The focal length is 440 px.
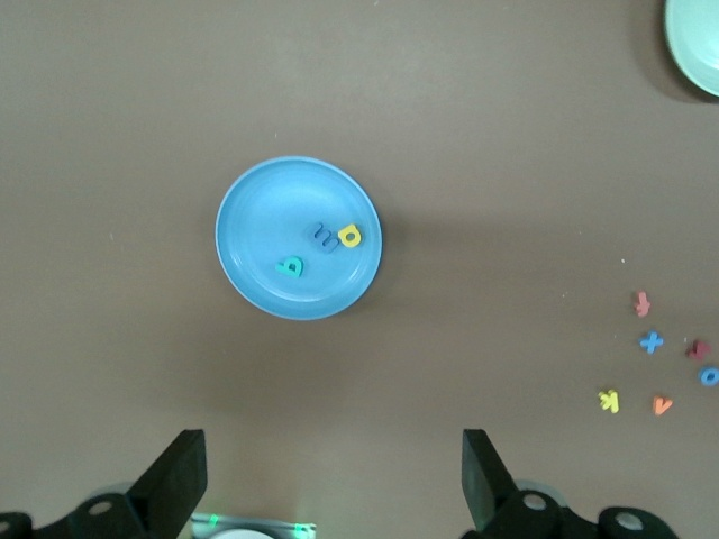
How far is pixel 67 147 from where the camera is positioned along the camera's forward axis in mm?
509

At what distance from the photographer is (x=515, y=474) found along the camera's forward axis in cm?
64.5

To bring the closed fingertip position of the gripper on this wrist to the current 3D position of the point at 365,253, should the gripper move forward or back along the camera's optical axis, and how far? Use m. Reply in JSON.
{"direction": "forward", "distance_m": 0.369}

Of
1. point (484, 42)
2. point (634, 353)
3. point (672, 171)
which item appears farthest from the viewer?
point (634, 353)

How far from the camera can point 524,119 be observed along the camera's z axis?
19.35 inches

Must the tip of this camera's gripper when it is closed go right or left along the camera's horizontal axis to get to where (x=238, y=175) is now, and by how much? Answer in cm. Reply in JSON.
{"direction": "left", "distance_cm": 13.8}

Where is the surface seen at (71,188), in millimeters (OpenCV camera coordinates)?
(-354, -105, 524)

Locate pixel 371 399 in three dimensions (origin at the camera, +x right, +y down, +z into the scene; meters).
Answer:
(0.012, 0.175, 0.609)

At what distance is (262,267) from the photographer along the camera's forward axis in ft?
1.79

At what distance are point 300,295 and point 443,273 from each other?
0.18 meters

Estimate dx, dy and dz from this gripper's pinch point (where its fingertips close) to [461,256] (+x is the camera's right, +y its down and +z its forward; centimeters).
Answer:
(13.3, -8.4, 37.9)

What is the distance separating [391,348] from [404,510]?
0.922ft

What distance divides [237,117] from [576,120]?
15.22 inches

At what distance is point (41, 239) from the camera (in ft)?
1.79

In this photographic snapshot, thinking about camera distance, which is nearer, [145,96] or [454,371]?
[145,96]

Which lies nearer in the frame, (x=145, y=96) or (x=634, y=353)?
(x=145, y=96)

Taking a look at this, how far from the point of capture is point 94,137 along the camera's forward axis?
50.5cm

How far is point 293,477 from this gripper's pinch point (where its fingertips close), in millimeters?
556

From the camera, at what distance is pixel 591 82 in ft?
1.57

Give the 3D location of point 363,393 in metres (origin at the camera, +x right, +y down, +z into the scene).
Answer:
(0.001, 0.166, 0.606)

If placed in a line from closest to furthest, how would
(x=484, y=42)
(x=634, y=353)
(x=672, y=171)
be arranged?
(x=484, y=42) < (x=672, y=171) < (x=634, y=353)

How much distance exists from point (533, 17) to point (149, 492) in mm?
534

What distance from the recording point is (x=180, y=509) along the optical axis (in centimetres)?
12.9

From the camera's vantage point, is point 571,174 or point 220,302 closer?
point 571,174

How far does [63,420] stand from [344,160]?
555 mm

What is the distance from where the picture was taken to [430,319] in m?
0.57

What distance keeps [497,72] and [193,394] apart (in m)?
0.57
